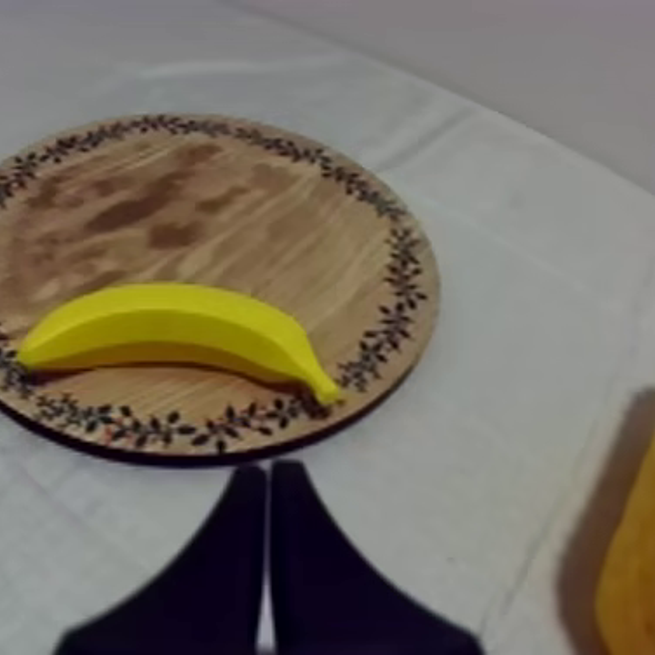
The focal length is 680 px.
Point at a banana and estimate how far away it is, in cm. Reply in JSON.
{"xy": [162, 321], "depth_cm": 31.6}
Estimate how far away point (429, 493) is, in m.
0.310
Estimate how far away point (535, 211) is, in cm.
49.5
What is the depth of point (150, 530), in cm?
27.5
